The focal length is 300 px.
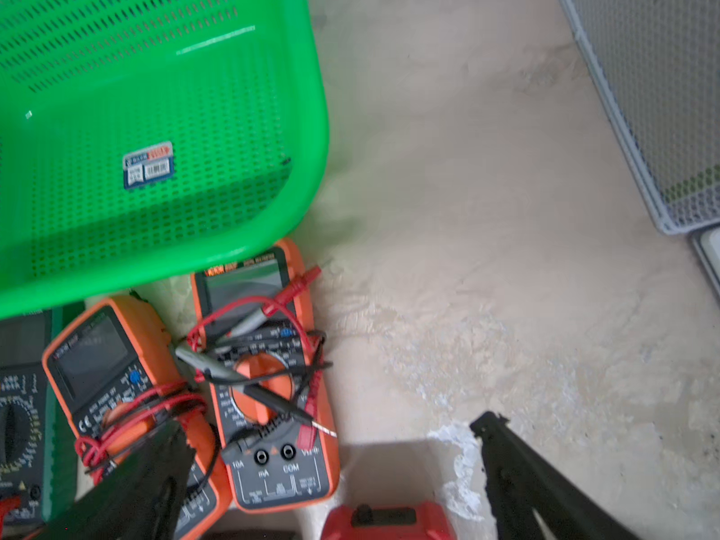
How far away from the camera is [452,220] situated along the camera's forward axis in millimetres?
246

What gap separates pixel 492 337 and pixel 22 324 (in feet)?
1.310

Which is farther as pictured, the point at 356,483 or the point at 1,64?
the point at 1,64

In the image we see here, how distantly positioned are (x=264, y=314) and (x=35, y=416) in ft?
0.753

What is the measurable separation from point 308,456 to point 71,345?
7.86 inches

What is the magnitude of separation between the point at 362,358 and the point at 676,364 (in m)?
0.206

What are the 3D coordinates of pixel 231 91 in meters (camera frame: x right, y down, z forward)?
(-0.123, -0.159, 0.278)

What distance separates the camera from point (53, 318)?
0.243 metres

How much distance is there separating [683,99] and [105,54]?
46.0cm

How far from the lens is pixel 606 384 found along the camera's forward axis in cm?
22.1

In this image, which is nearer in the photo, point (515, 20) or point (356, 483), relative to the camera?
point (356, 483)

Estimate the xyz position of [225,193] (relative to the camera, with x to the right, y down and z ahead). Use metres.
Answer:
(-0.122, -0.064, 0.264)

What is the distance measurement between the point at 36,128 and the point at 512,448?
0.487 meters

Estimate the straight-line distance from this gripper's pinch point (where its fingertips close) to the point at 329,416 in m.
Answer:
0.131

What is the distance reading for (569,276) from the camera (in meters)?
0.233

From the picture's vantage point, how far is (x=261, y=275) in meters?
0.210

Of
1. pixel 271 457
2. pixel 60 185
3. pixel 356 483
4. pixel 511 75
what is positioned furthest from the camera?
pixel 60 185

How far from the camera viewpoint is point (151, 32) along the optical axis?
0.893 ft

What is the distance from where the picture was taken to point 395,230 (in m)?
0.250

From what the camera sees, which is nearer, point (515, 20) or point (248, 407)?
point (248, 407)

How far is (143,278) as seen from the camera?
16.2 centimetres

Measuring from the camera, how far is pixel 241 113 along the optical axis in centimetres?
27.4

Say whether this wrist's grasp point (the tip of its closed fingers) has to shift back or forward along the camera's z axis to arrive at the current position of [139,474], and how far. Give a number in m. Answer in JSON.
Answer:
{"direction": "back", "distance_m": 0.026}

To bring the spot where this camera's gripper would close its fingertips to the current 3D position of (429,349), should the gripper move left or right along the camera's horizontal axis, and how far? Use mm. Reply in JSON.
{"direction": "right", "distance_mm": 59}

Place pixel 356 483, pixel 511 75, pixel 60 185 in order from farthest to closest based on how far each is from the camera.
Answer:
pixel 60 185 → pixel 511 75 → pixel 356 483

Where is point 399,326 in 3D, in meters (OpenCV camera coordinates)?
(0.030, 0.041, 0.239)

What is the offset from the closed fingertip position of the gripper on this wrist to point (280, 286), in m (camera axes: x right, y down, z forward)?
(-0.048, -0.039, 0.113)
